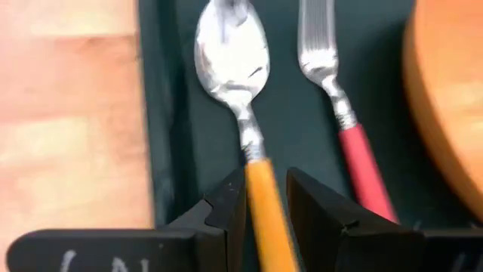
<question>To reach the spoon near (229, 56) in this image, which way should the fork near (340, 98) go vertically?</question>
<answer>up</answer>
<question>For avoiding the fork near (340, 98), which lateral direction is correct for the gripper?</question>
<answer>left</answer>
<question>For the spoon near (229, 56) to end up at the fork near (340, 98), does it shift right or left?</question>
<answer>right</answer>
